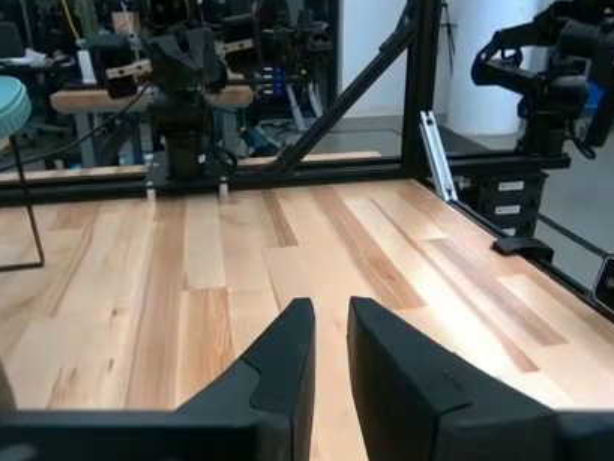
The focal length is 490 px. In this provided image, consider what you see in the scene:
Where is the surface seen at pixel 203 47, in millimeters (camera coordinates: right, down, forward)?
(-115, -202, 534)

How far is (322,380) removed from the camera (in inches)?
13.86

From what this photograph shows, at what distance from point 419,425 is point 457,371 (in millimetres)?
11

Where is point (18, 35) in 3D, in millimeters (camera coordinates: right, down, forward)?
(-2027, -1372, 3326)

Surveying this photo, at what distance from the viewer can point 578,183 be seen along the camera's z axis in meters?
3.332

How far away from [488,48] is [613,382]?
0.809 metres

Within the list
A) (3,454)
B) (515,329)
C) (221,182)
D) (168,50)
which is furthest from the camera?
(221,182)

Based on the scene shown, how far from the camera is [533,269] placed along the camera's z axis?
0.511 m

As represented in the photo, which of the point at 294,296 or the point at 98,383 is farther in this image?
the point at 294,296

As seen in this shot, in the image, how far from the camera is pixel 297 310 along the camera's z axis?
0.098m

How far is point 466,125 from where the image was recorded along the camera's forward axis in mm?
4095

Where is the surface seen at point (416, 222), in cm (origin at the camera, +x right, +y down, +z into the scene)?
(14.0, -0.9, 62.9)

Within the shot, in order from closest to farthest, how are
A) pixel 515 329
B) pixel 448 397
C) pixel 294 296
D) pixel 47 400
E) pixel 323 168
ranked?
1. pixel 448 397
2. pixel 47 400
3. pixel 515 329
4. pixel 294 296
5. pixel 323 168

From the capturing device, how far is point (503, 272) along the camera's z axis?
0.504 m

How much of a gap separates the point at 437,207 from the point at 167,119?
39.5 cm

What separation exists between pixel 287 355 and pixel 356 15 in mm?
4468

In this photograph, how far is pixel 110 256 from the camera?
0.544 metres

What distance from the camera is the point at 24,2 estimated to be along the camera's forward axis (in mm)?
3328

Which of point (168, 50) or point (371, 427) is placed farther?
point (168, 50)

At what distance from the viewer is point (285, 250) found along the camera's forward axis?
555 mm

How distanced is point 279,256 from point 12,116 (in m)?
0.290

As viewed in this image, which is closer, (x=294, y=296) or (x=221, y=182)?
(x=294, y=296)

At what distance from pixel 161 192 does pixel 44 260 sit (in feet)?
0.728
